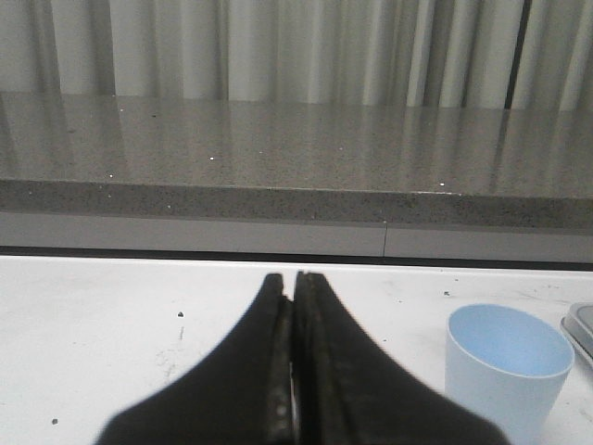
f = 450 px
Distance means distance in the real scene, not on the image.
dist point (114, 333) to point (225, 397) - 0.397 meters
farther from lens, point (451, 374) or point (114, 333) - point (114, 333)
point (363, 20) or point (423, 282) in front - point (423, 282)
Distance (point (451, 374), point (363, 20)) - 0.943 meters
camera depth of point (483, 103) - 1.135 meters
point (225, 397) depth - 0.064 meters
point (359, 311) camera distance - 0.465 meters
